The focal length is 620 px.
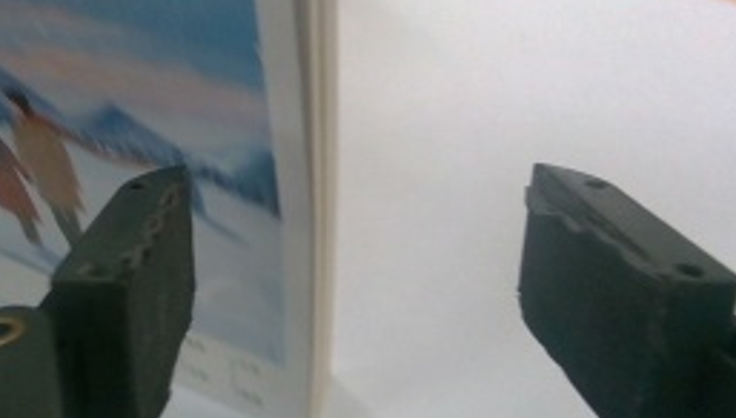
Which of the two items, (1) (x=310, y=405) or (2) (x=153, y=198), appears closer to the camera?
(2) (x=153, y=198)

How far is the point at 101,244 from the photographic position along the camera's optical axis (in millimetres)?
74

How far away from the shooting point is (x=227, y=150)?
5.03 inches

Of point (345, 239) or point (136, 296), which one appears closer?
point (136, 296)

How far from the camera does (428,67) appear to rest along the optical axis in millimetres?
327

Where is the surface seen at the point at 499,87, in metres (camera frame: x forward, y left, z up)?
(0.314, -0.065, 0.061)

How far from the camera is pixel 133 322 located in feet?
0.225

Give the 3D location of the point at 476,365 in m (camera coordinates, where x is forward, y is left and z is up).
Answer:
(0.213, -0.035, -0.051)

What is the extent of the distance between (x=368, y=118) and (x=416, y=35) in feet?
0.248

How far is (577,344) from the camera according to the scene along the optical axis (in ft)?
0.292

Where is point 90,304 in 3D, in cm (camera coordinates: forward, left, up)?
(6.7, 3.1, -1.1)

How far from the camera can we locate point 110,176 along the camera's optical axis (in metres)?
0.150

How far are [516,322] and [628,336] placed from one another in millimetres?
150

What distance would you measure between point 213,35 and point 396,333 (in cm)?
13.9

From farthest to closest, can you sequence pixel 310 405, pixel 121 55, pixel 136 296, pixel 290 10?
pixel 310 405 > pixel 121 55 > pixel 290 10 > pixel 136 296

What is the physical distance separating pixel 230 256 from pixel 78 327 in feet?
0.276

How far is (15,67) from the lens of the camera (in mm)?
136

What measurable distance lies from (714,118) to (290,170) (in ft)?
0.797

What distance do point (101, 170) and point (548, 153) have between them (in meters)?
0.197

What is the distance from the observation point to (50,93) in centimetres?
13.7

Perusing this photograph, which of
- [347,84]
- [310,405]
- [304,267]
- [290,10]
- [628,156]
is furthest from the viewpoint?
[347,84]

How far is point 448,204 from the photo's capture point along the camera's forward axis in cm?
26.2
